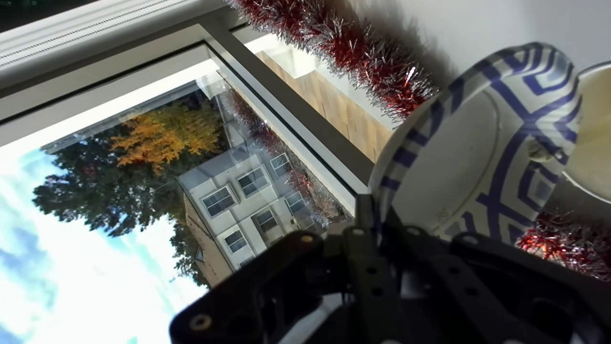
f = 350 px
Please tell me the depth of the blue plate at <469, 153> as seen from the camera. About 192 mm.
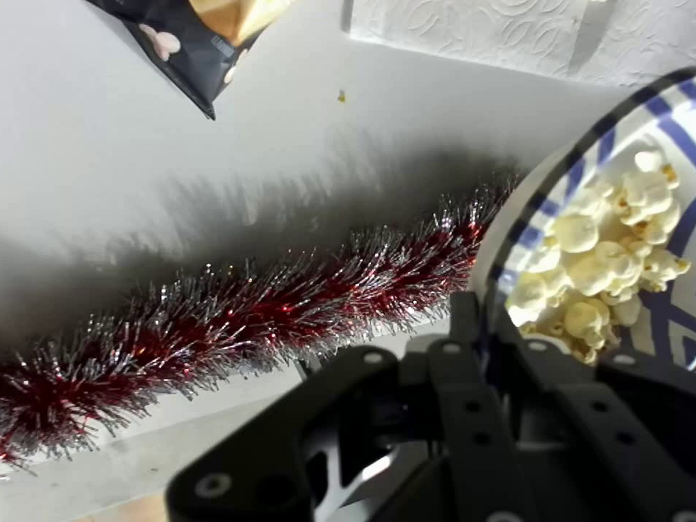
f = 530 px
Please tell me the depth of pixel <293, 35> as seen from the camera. About 309 mm.
